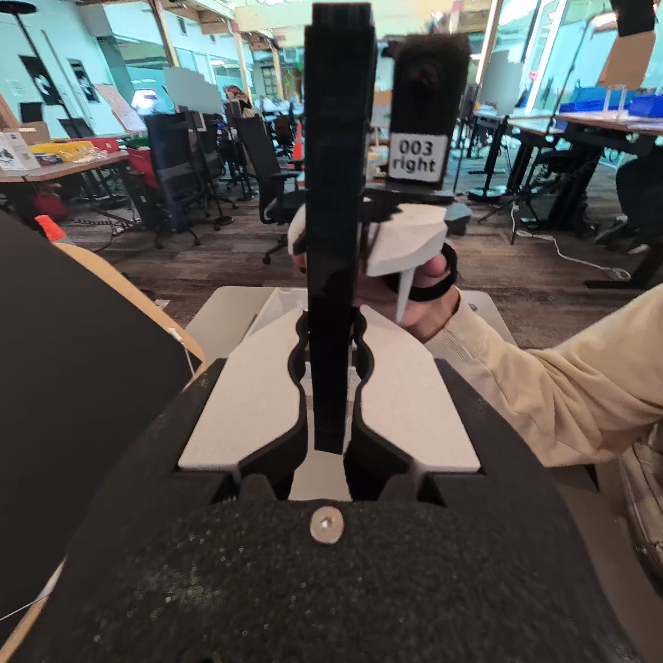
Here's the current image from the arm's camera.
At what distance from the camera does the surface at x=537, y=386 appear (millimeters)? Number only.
343
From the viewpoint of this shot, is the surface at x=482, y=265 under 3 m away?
yes
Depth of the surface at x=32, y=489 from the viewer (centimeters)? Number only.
22.9
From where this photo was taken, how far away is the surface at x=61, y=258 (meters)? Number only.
0.310
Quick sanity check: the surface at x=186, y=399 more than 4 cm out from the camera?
yes
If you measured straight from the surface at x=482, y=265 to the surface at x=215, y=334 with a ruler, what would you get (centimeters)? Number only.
220.3
